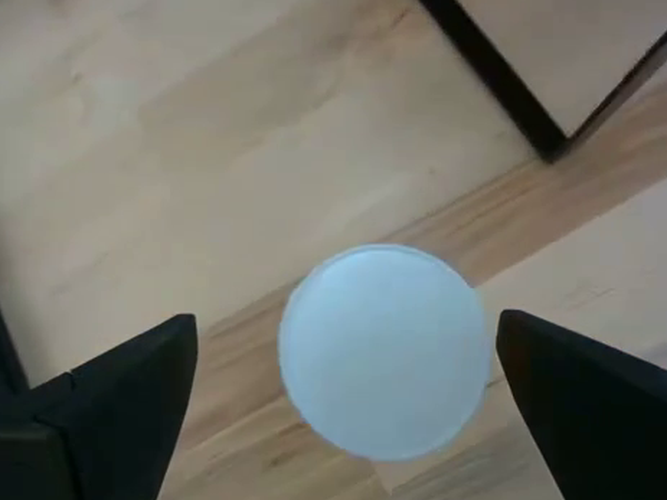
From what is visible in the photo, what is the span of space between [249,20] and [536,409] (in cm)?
17.8

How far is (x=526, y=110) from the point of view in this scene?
0.568ft

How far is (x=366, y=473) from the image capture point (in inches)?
6.24

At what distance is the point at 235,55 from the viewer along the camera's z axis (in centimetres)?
19.1

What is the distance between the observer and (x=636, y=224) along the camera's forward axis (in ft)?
0.54

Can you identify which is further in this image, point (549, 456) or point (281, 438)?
point (281, 438)

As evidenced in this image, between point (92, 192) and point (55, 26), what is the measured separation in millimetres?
84

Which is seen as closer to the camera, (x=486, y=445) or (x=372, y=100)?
(x=486, y=445)

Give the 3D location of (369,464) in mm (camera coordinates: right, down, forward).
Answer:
(12, 73, 159)

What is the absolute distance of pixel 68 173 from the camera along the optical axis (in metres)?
0.19

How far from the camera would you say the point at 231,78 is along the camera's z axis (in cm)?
18.9

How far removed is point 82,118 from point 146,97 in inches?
1.18

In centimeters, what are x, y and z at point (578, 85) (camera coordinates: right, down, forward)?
(8.8, -5.9, 17.3)

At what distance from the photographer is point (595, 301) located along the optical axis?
16.1 cm

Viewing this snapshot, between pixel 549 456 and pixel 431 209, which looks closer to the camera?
pixel 549 456

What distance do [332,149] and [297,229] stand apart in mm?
34

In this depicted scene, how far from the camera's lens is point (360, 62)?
18.4 centimetres

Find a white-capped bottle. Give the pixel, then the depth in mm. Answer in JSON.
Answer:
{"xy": [382, 350], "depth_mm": 102}
